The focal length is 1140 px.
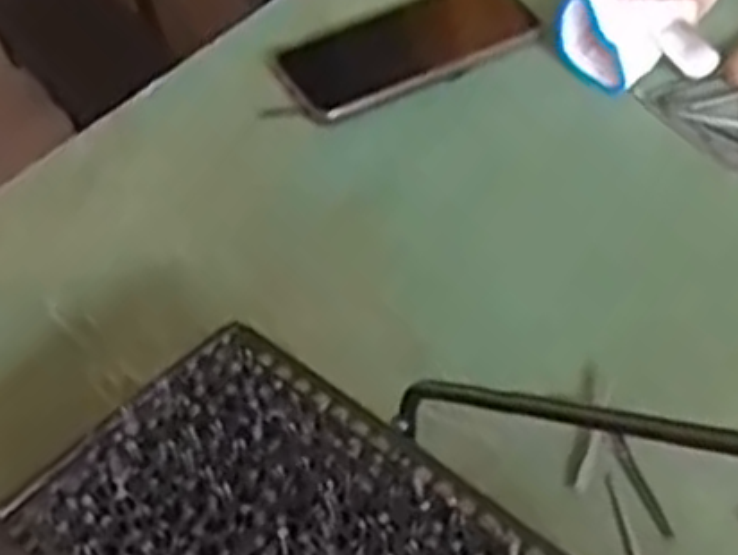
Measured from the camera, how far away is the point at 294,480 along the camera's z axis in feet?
1.49

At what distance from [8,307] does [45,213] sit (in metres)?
0.06

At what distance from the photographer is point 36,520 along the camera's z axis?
1.520ft

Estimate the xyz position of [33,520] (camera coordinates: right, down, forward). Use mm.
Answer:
(-135, 98, 465)

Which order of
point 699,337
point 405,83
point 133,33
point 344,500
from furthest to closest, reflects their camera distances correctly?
point 133,33 → point 405,83 → point 699,337 → point 344,500

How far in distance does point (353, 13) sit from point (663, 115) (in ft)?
0.72

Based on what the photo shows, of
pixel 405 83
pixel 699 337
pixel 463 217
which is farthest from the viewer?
pixel 405 83

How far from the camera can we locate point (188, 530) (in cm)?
44.7

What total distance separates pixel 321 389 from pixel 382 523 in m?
0.08

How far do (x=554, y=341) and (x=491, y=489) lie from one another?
89 millimetres

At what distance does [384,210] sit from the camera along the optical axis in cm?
65.1

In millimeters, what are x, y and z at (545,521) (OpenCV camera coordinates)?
(82, 113, 522)

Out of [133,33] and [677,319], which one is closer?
[677,319]

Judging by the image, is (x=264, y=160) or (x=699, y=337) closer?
(x=699, y=337)

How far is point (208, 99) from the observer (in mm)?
727

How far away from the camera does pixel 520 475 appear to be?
53.4cm

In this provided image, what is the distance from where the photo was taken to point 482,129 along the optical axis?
2.292 feet

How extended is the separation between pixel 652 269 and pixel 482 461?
14.6 cm

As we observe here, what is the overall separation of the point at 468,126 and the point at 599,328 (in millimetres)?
177

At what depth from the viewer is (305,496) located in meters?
0.45

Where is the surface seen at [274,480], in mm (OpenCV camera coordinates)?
(-37, 81, 456)

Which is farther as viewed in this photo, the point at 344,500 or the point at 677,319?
the point at 677,319

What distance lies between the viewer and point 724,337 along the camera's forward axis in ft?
1.89
